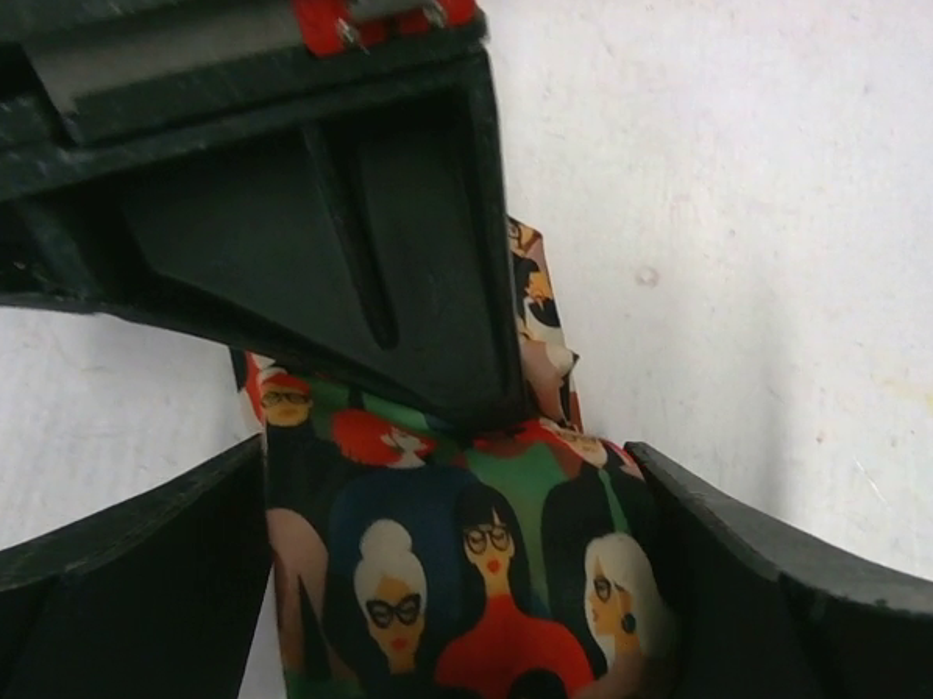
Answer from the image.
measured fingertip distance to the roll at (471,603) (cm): 5.7
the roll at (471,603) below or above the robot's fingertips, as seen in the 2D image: below
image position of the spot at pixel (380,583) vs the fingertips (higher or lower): lower
